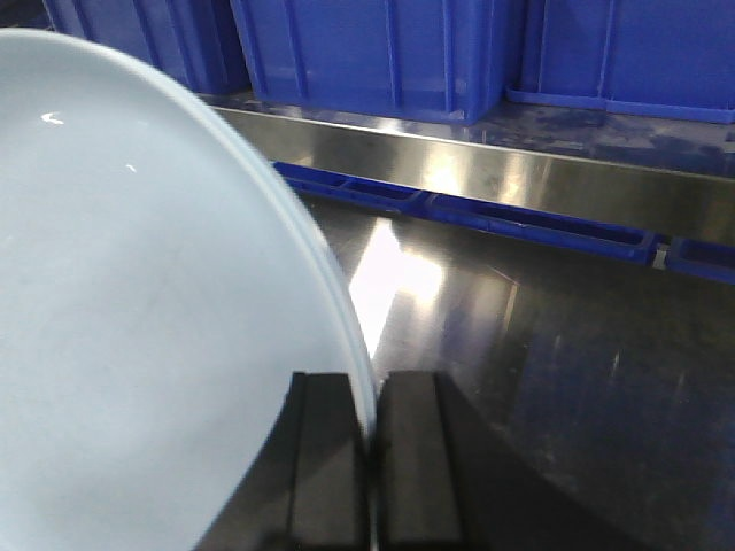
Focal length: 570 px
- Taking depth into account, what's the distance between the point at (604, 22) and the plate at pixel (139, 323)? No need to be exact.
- 53 centimetres
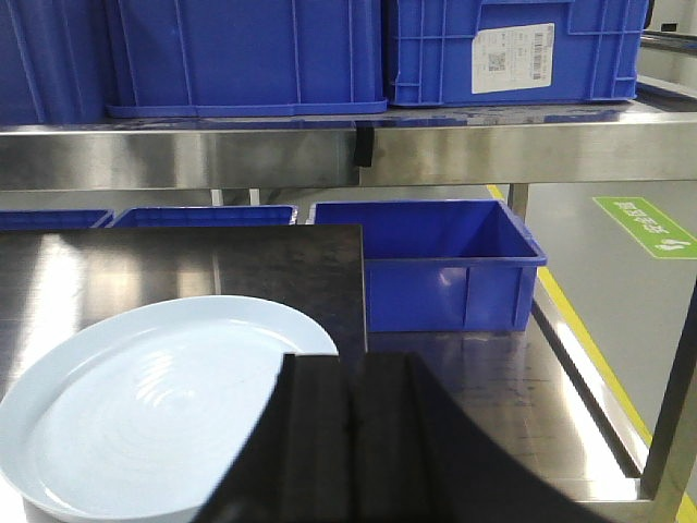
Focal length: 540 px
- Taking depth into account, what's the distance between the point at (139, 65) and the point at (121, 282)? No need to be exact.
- 31 centimetres
